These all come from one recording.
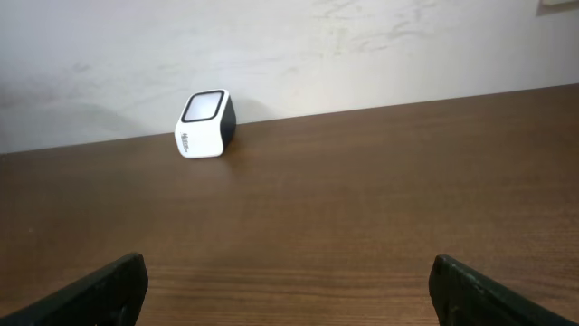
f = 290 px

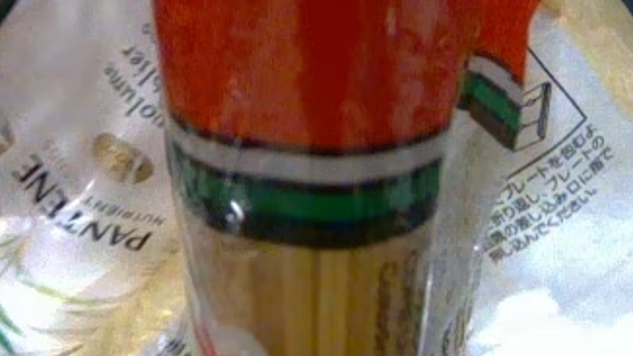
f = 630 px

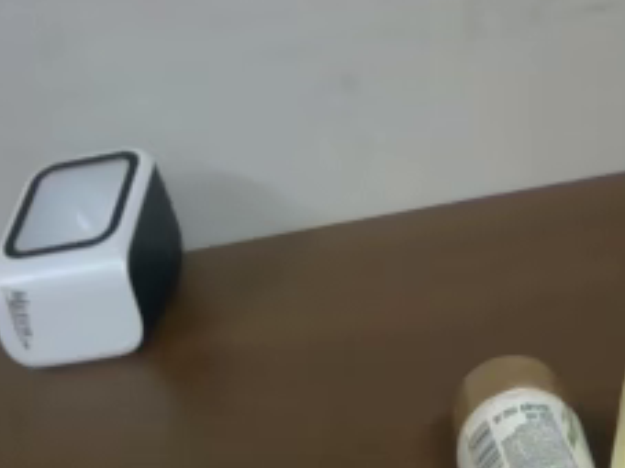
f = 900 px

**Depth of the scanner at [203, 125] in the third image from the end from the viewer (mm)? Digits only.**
518

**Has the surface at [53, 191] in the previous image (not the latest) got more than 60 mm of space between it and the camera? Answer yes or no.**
Yes.

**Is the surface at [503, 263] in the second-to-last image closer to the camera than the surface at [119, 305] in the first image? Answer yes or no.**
No.

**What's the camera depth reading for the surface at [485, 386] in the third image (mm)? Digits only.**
337

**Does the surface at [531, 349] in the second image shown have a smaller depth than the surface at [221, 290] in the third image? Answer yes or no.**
Yes.

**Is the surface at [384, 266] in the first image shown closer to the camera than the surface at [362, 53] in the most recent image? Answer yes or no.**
Yes.

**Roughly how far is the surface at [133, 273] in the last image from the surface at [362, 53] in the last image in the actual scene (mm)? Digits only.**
203

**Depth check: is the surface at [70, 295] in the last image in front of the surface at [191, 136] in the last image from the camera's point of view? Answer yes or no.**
Yes.

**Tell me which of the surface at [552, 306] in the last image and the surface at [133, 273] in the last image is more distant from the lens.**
surface at [133, 273] in the last image

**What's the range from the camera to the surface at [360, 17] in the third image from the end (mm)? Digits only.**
515

